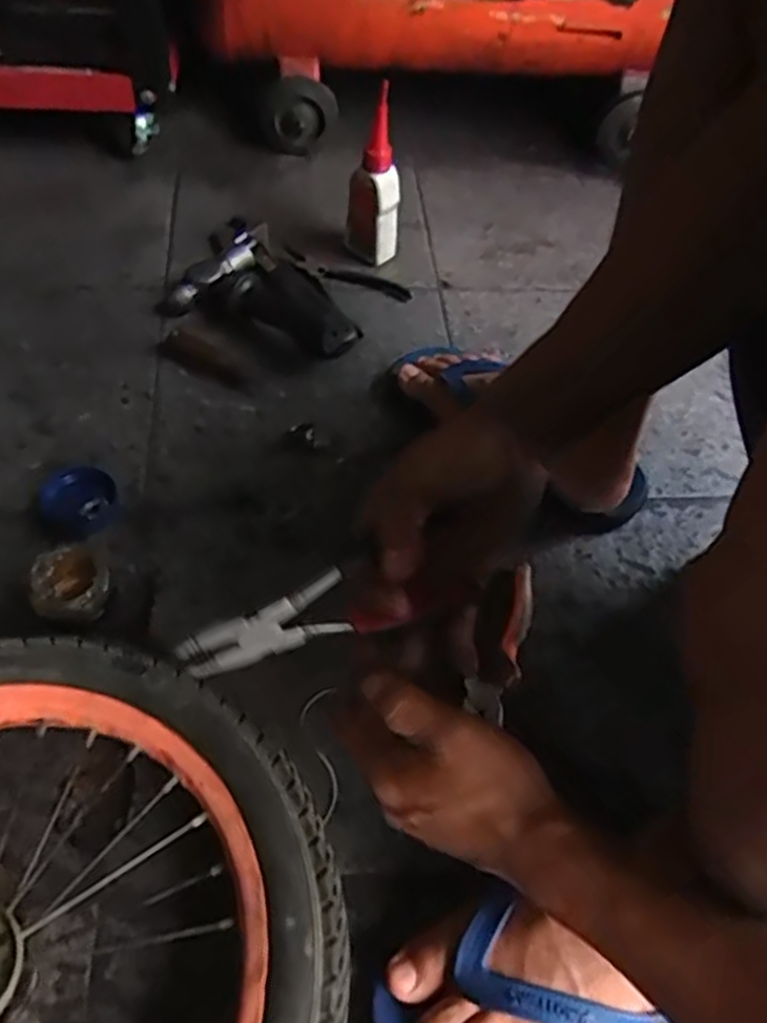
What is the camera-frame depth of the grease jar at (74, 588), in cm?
59.5
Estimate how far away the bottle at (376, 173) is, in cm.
82.4
